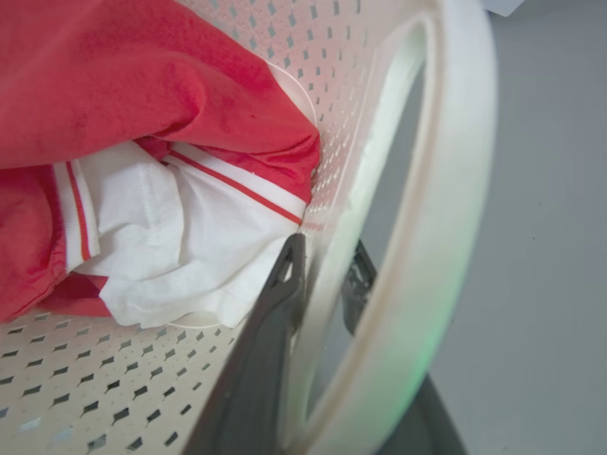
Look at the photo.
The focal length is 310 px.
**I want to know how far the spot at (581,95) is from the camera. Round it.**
0.46 m

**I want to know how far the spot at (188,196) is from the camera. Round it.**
0.21 m

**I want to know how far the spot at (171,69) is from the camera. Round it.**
0.19 m

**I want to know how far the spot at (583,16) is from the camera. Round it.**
0.46 m

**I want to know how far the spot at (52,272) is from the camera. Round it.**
0.18 m

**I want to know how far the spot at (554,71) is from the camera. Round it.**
0.46 m

